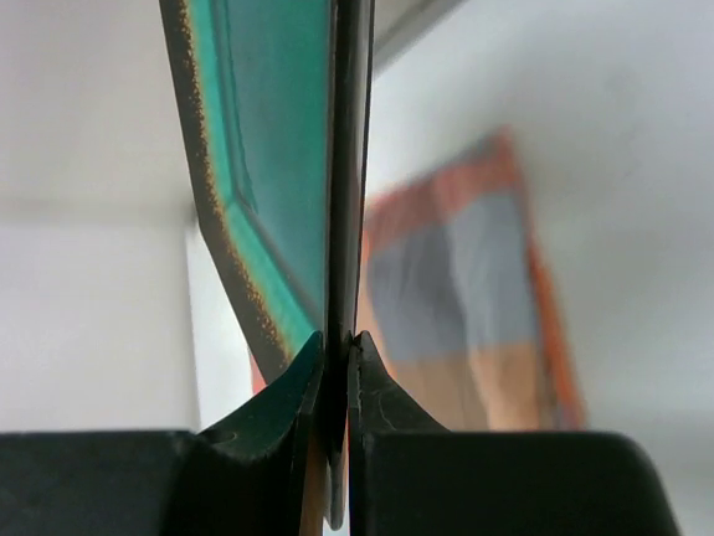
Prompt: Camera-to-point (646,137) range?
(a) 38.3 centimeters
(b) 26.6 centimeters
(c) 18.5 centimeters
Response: b

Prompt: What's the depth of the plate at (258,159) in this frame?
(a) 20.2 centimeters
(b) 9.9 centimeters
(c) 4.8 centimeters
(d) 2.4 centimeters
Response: a

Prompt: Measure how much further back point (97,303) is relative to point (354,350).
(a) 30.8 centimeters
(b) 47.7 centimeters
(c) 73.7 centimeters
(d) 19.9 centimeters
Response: c

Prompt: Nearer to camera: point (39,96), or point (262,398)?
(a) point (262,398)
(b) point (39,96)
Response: a

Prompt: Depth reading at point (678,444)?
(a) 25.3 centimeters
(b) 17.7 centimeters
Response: a

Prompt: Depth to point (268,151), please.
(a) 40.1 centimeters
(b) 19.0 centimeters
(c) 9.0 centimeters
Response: b

